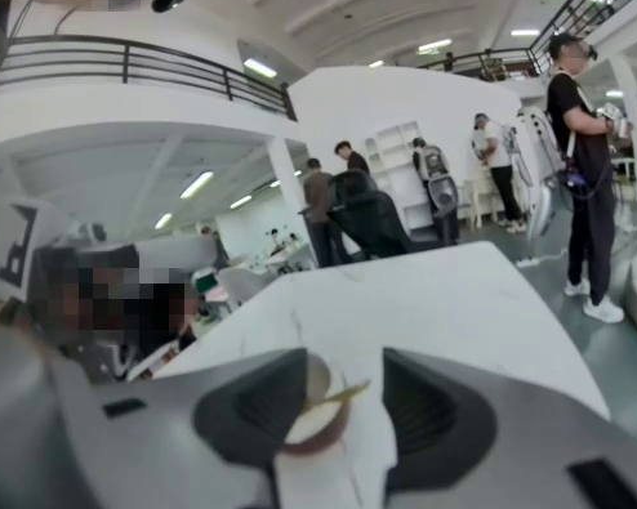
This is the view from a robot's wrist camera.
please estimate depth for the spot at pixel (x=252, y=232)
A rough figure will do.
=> 7.3 meters.
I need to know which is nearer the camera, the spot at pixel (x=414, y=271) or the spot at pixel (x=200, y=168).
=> The spot at pixel (x=414, y=271).
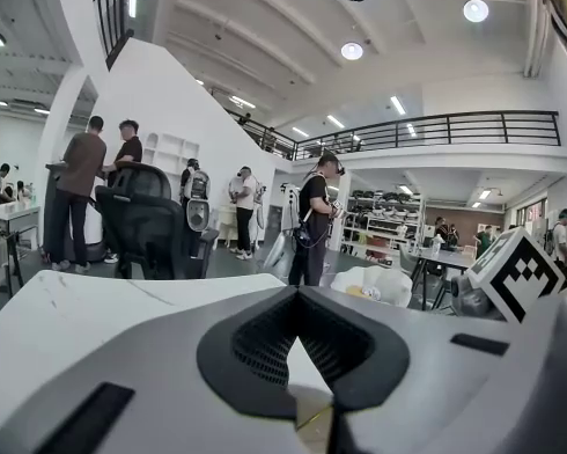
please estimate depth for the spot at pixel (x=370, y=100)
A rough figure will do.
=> 4.5 meters.
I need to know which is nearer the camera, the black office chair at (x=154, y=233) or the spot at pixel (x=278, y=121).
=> The black office chair at (x=154, y=233).
